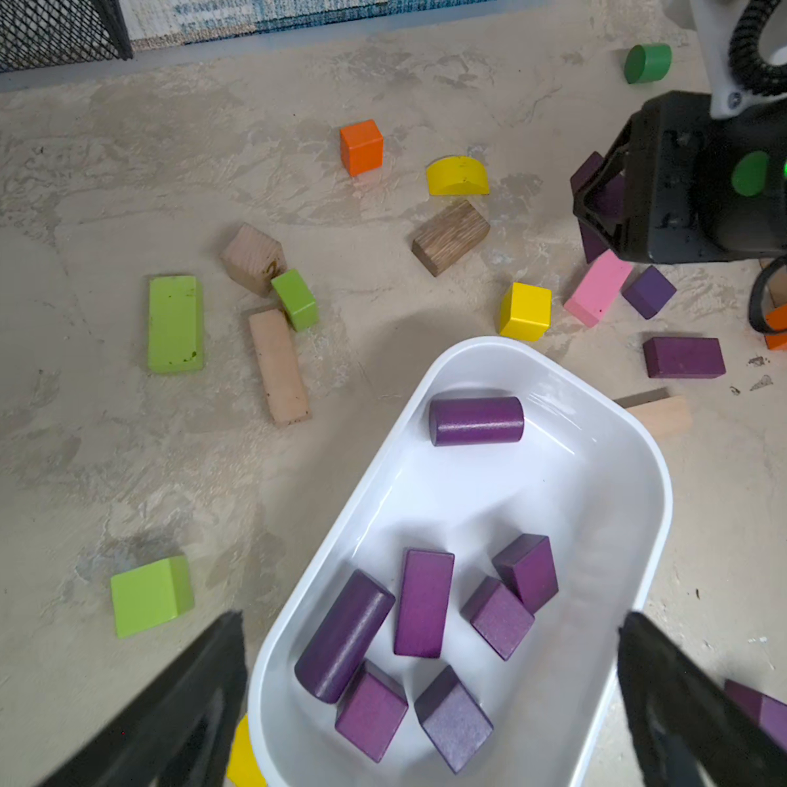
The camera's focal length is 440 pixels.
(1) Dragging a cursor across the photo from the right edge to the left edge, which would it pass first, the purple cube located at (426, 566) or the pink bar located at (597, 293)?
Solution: the pink bar
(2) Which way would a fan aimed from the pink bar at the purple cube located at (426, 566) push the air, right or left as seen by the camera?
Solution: left
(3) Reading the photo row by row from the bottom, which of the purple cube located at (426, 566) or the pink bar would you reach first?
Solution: the purple cube
